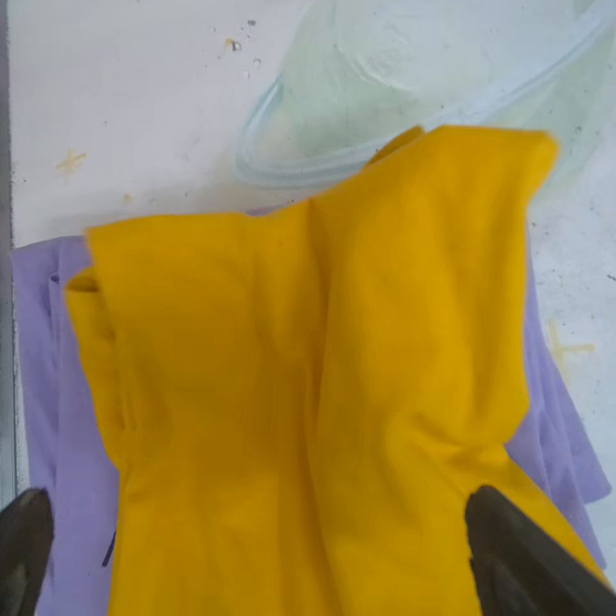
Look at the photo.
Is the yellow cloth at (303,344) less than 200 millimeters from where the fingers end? yes
